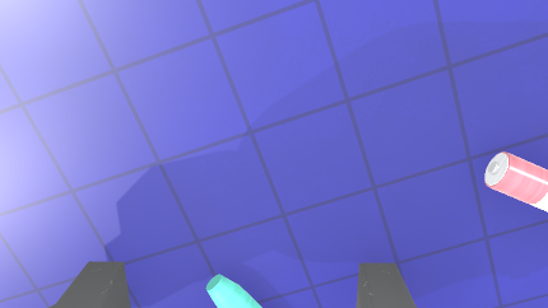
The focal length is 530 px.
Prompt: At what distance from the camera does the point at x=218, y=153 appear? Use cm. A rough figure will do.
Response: 15

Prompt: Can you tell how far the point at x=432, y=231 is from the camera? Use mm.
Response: 156

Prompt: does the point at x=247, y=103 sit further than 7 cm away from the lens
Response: Yes.

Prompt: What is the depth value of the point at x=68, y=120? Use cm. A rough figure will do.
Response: 14

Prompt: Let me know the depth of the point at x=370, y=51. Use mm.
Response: 136

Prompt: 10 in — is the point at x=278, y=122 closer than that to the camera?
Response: Yes.

